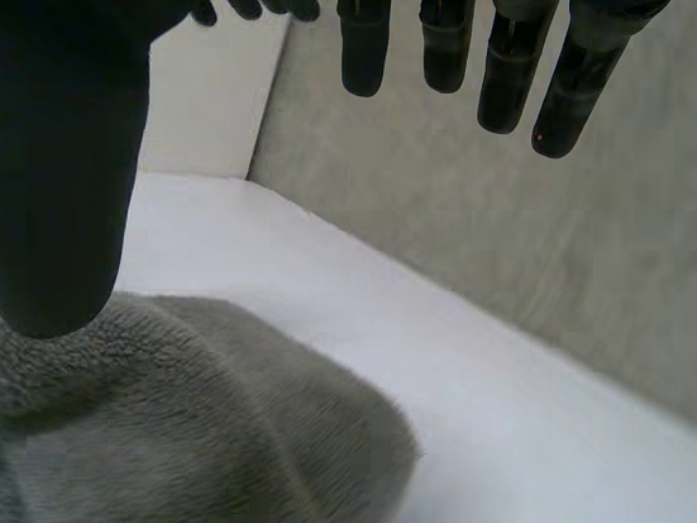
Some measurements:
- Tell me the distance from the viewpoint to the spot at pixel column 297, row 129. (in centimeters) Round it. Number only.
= 88
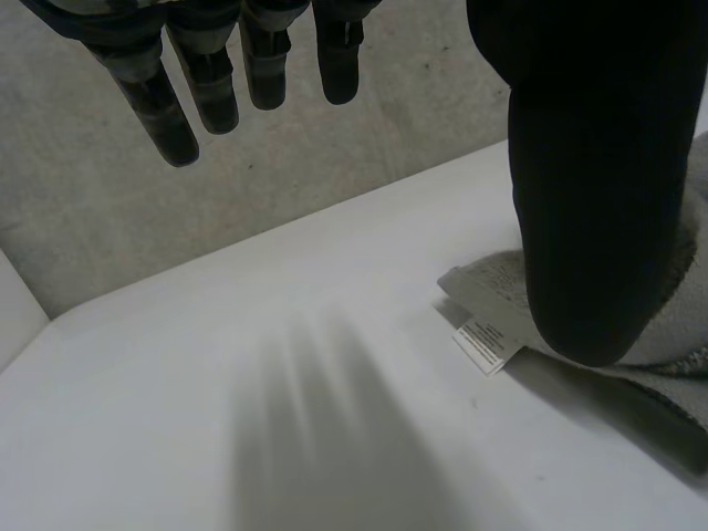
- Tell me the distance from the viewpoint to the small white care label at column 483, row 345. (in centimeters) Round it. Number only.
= 28
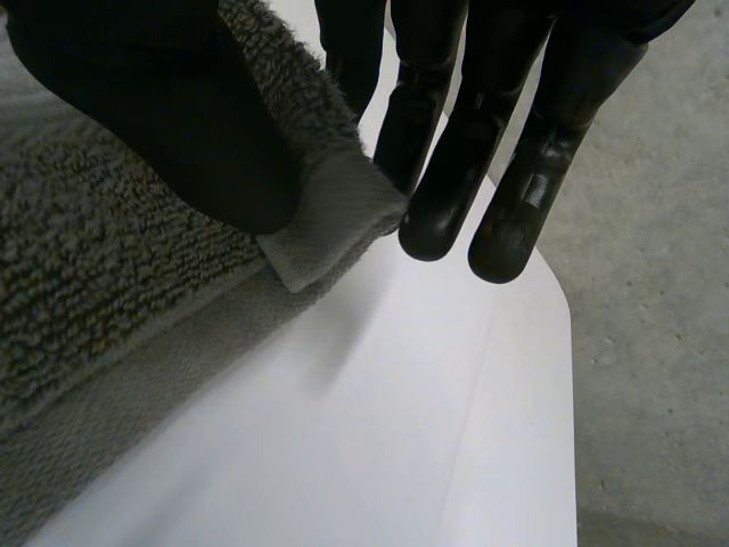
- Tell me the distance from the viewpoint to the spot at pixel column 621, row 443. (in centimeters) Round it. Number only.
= 63
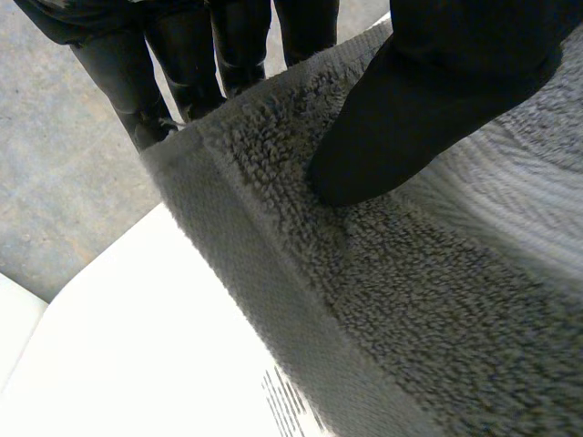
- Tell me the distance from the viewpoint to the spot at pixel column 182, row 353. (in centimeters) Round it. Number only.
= 25
